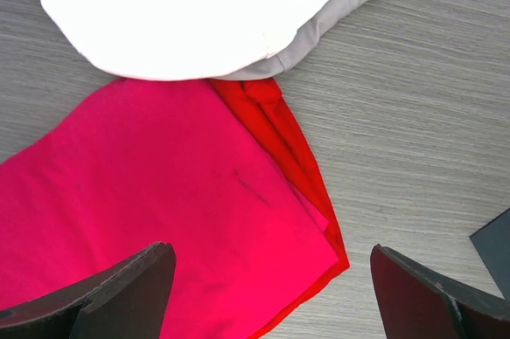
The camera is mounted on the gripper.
The straight-line distance between the gripper tips and the red cloth at x=151, y=162 is 16 cm.
The horizontal offset in the image from the tool tip to the white cloth at x=150, y=39 is 9 cm left.
Looking down the gripper's axis, the fingertips are behind the white cloth at x=150, y=39 by 17 cm.
